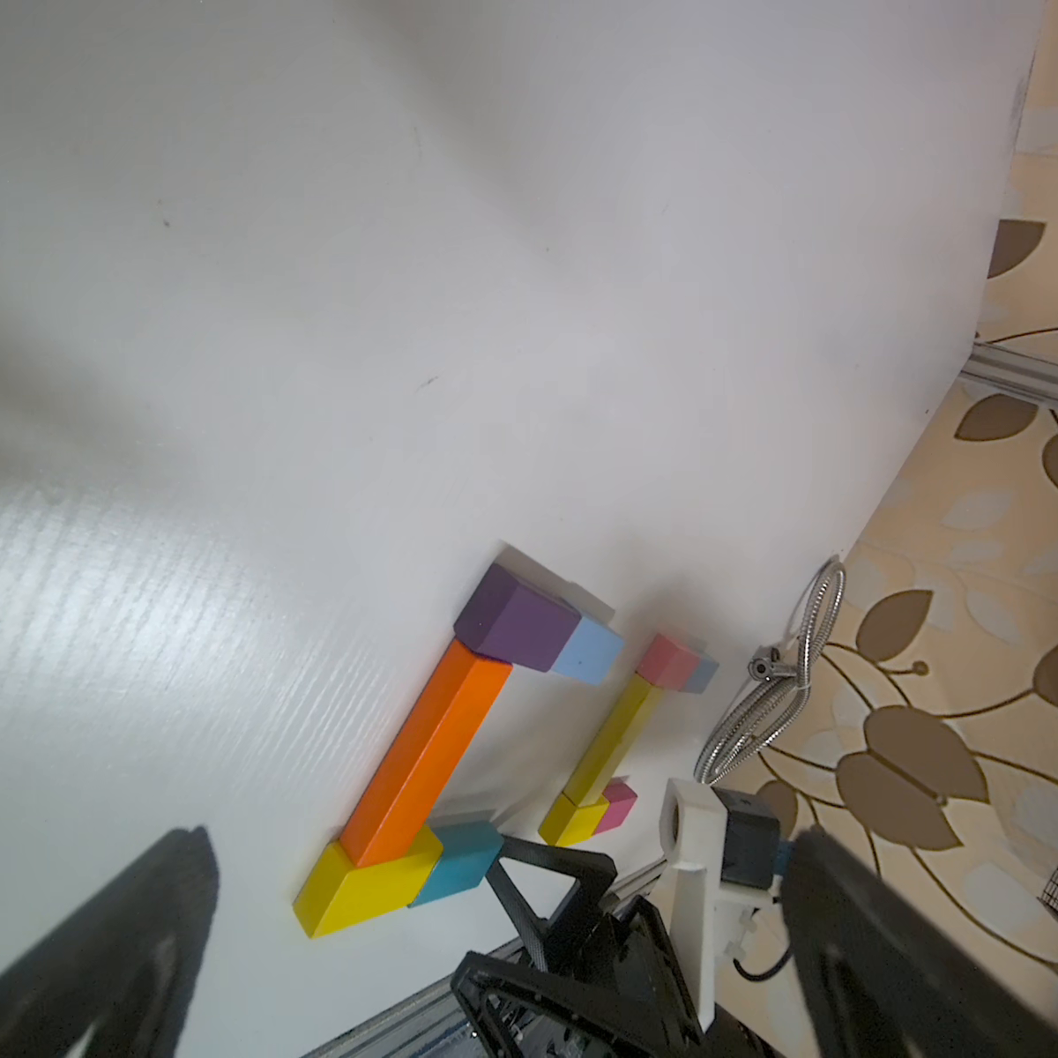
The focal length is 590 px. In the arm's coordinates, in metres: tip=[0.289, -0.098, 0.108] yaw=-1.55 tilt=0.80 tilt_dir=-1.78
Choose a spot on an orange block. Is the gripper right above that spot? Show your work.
Orange block: pixel (463, 689)
Spot straight below the gripper: (235, 574)
Error right in the image ≈ 0.060 m
Error up in the image ≈ -0.082 m
Image right, in the arm's axes = (cos(yaw), sin(yaw)) = (cos(-1.55), sin(-1.55)) = (0.021, -1.000)
Image up, in the arm's axes = (-sin(yaw), cos(yaw)) = (1.000, 0.021)
Move = error right × image right + error up × image up = 0.060 × (0.021, -1.000) + (-0.082) × (1.000, 0.021) = (-0.081, -0.062) m
Target = tip + move = (0.289, -0.098) + (-0.081, -0.062) = (0.208, -0.160) m
Length of the move = √((-0.081)² + (-0.062)²) = 0.102 m
Lined up (within 0.02 m)? 0.102 ≥ 0.02, so no
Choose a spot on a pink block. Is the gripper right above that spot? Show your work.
Pink block: pixel (622, 806)
Spot straight below the gripper: (235, 574)
Error right in the image ≈ 0.205 m
Error up in the image ≈ -0.332 m
Image right, in the arm's axes = (cos(yaw), sin(yaw)) = (cos(-1.55), sin(-1.55)) = (0.021, -1.000)
Image up, in the arm's axes = (-sin(yaw), cos(yaw)) = (1.000, 0.021)
Move = error right × image right + error up × image up = 0.205 × (0.021, -1.000) + (-0.332) × (1.000, 0.021) = (-0.328, -0.212) m
Target = tip + move = (0.289, -0.098) + (-0.328, -0.212) = (-0.039, -0.310) m
Length of the move = √((-0.328)² + (-0.212)²) = 0.391 m
Lined up (within 0.02 m)? 0.391 ≥ 0.02, so no
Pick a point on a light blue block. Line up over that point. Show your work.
Light blue block: pixel (469, 839)
Spot straight below the gripper: (235, 574)
Error right in the image ≈ 0.063 m
Error up in the image ≈ -0.198 m
Image right, in the arm's axes = (cos(yaw), sin(yaw)) = (cos(-1.55), sin(-1.55)) = (0.021, -1.000)
Image up, in the arm's axes = (-sin(yaw), cos(yaw)) = (1.000, 0.021)
Move = error right × image right + error up × image up = 0.063 × (0.021, -1.000) + (-0.198) × (1.000, 0.021) = (-0.197, -0.067) m
Target = tip + move = (0.289, -0.098) + (-0.197, -0.067) = (0.092, -0.165) m
Length of the move = √((-0.197)² + (-0.067)²) = 0.208 m
Lined up before the move (within 0.02 m)? 0.208 ≥ 0.02, so no
